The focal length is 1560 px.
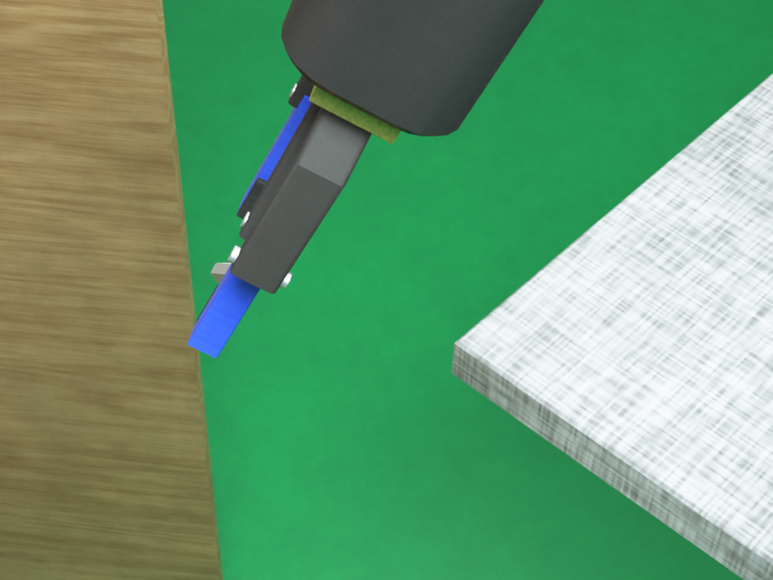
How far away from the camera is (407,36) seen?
34.3 centimetres

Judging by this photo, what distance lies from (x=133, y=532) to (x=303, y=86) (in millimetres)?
900

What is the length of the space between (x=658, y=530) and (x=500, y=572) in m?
0.173

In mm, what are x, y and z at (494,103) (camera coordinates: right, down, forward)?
(142, -245, 2053)

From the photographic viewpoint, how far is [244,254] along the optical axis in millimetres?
394

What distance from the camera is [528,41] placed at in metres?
2.141

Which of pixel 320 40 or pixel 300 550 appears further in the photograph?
pixel 300 550

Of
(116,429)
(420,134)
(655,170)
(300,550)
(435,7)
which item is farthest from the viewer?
(655,170)

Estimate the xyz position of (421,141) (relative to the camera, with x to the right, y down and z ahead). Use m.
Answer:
(0.045, -0.190, 2.000)

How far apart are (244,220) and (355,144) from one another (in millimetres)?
52

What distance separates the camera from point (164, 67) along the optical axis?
3.040 ft

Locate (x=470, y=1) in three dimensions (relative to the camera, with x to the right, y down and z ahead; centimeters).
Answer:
(1.8, -6.2, 33.6)

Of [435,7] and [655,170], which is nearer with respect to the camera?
[435,7]

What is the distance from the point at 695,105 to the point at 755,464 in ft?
4.273

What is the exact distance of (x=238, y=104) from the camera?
2040 mm

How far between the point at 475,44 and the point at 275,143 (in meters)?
0.140

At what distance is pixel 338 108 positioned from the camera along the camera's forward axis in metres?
0.363

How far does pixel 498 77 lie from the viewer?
208.8cm

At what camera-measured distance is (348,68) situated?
350mm

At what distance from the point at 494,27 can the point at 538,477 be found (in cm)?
134.2

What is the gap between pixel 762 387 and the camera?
0.853 meters

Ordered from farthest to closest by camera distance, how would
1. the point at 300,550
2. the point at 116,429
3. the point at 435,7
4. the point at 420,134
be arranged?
the point at 300,550
the point at 116,429
the point at 420,134
the point at 435,7
